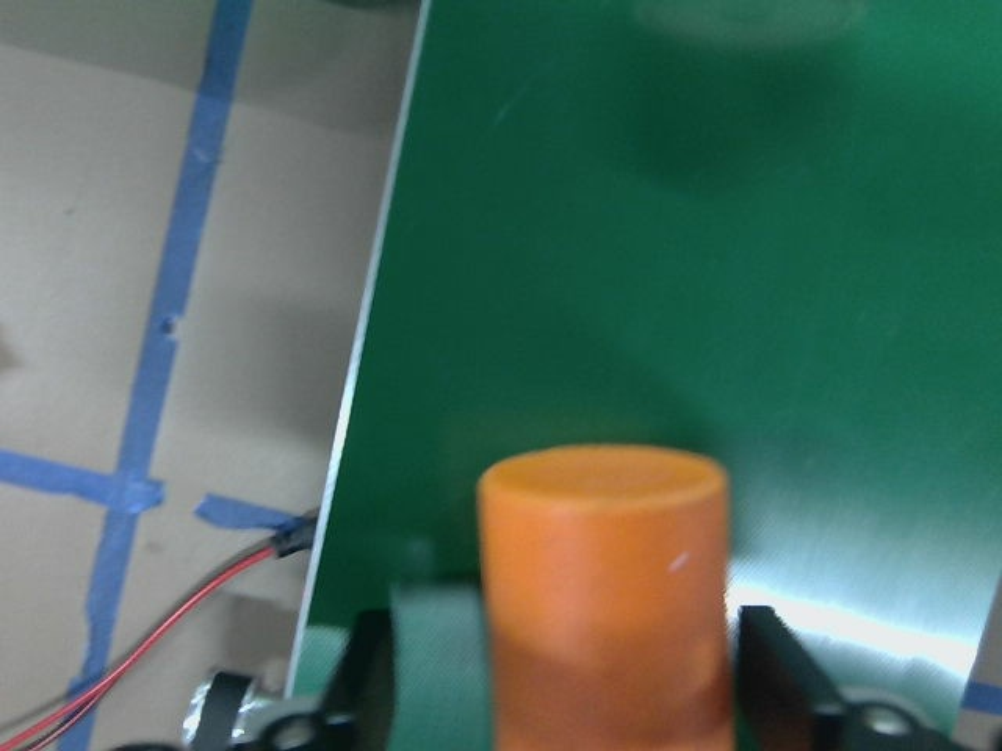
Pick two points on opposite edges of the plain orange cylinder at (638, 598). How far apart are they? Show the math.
Real size: about 4.3 cm
Opposite edges: (487, 602), (721, 596)
Apparent size = sqrt((721 - 487)^2 + (602 - 596)^2) = 234 px
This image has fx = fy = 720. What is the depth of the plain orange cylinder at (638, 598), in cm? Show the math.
Distance from the camera = focal length * real size / apparent size = 720 * 4.3 / 234 = 13.2 cm
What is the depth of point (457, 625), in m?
0.151
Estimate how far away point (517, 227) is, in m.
0.147
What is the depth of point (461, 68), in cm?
14.3
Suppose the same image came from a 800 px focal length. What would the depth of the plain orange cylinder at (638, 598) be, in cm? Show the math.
Distance from the camera = focal length * real size / apparent size = 800 * 4.3 / 234 = 14.7 cm
